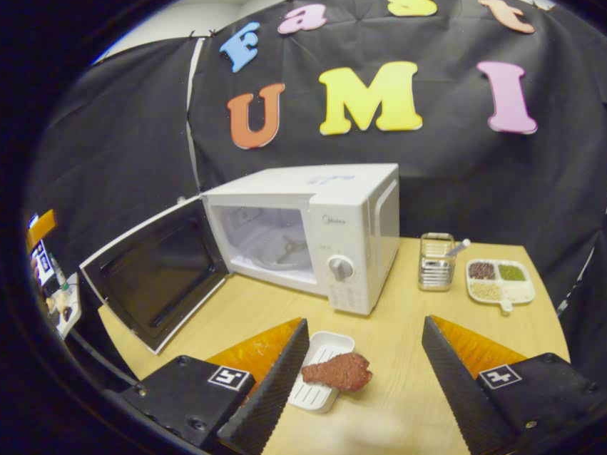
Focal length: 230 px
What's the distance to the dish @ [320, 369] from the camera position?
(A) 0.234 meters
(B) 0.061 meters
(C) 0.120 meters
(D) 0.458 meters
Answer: A
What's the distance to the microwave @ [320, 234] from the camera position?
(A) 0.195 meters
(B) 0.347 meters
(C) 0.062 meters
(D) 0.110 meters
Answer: B
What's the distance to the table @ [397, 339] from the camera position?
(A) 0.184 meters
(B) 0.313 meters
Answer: B
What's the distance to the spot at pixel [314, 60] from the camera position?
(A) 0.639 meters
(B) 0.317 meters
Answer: A
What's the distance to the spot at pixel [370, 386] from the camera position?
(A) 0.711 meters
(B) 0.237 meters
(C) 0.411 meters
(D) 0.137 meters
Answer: B
